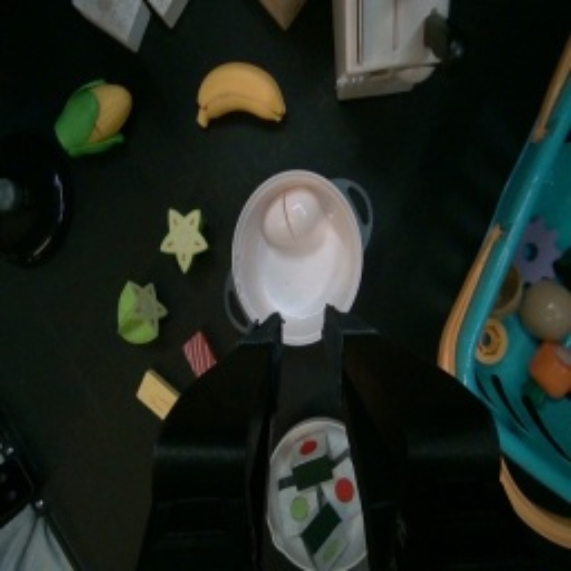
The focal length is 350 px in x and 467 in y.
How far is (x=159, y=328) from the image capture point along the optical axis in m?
0.376

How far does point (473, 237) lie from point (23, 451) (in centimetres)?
52.2

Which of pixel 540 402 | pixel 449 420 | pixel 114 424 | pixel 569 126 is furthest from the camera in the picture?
pixel 114 424

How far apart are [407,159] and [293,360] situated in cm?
18.8

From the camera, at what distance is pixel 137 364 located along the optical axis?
0.382 meters

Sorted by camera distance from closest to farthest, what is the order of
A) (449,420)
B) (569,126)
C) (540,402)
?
(449,420) < (569,126) < (540,402)

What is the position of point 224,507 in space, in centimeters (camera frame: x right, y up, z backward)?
(-1.2, -3.4, -7.1)

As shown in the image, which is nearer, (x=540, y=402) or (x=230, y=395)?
(x=230, y=395)

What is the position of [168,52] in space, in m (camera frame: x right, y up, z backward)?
(-0.122, 0.183, -0.362)

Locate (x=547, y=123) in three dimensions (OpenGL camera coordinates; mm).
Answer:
(207, 96, -274)

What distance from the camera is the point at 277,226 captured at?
334 mm

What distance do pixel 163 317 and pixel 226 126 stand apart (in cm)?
16.5

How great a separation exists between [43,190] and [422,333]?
40.7 centimetres

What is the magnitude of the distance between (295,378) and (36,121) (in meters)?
0.351

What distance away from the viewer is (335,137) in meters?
0.348

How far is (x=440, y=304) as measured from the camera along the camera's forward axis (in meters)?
0.345

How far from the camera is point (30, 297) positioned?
393 millimetres

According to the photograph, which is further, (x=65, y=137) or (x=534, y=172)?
(x=65, y=137)

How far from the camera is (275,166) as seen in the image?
0.356m

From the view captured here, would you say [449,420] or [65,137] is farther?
[65,137]

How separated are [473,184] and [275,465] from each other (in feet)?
0.930

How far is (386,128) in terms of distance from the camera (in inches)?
13.51

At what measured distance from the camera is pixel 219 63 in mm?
357
